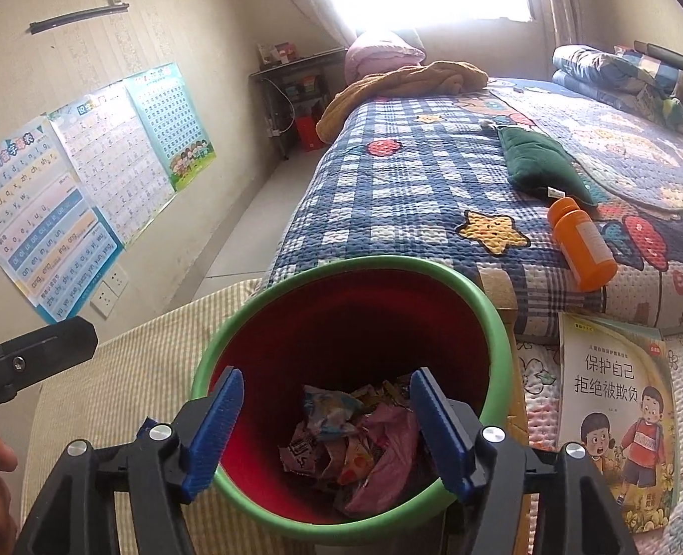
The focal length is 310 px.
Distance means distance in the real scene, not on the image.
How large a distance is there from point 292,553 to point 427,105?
3.787 feet

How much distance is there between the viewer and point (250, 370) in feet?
0.944

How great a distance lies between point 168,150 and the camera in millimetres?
1115

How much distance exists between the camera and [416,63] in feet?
4.996

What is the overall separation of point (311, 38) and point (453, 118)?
1.896 m

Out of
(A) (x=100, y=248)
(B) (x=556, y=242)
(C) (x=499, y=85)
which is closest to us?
(B) (x=556, y=242)

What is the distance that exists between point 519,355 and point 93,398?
62.5 cm

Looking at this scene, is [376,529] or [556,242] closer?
[376,529]

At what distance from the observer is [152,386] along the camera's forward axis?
0.351 meters

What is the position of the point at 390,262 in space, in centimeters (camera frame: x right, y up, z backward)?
(4.6, 1.4, -28.1)

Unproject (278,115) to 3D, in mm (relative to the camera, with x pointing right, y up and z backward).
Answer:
(-469, 1254, -2098)

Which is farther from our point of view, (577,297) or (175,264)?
(175,264)

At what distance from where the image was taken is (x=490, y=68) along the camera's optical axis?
185.2 cm

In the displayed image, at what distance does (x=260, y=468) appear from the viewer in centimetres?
23.5

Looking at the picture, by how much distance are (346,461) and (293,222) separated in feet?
1.149

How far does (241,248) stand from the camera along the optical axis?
56.31 inches

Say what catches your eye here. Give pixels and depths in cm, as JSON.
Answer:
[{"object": "orange bottle", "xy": [582, 245], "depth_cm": 27.6}, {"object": "green cushion", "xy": [540, 165], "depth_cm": 42.0}]

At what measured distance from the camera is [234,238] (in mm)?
1514
